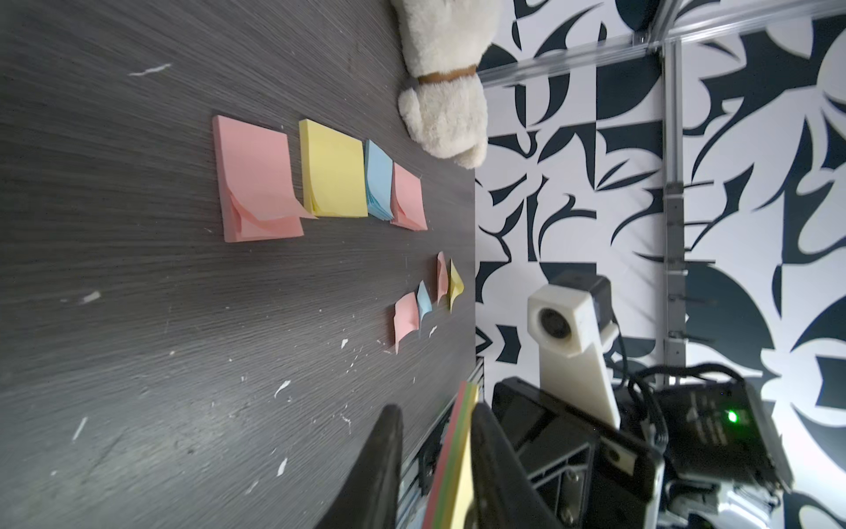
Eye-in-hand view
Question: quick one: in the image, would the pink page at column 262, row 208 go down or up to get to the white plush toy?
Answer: up

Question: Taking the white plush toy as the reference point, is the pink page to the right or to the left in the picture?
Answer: left

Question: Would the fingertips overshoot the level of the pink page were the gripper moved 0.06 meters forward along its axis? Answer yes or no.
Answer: no

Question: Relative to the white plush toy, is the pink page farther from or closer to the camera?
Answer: closer

